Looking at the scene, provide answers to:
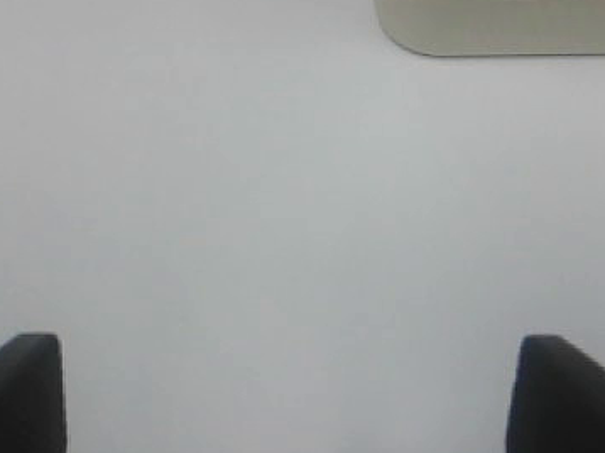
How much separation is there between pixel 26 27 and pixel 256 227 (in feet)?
0.54

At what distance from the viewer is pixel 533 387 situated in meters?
0.11

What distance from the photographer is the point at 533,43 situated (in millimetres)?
432

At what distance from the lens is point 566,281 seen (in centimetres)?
38.2

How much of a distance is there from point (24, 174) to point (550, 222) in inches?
9.68

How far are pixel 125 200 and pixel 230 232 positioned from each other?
5.1 cm

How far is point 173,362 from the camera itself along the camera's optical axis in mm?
354

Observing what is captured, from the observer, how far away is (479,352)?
36.2 cm

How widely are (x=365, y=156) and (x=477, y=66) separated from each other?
3.29 inches

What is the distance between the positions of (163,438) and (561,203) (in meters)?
0.21

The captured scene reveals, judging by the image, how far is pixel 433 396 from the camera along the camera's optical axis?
35.1 centimetres

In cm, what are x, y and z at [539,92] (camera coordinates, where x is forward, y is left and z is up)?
(43.5, -12.2, 6.9)

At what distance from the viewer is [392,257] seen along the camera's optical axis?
0.38 meters

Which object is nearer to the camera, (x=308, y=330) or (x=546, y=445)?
(x=546, y=445)

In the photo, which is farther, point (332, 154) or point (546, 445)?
point (332, 154)

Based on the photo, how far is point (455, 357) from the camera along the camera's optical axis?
36.0 cm

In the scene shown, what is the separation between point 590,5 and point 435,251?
0.466ft

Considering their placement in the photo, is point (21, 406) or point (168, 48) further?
point (168, 48)

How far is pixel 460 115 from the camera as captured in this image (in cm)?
42.5

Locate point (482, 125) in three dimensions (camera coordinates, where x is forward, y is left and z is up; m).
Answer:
(0.423, -0.090, 0.050)

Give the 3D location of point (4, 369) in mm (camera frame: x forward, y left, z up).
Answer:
(103, 36, -17)
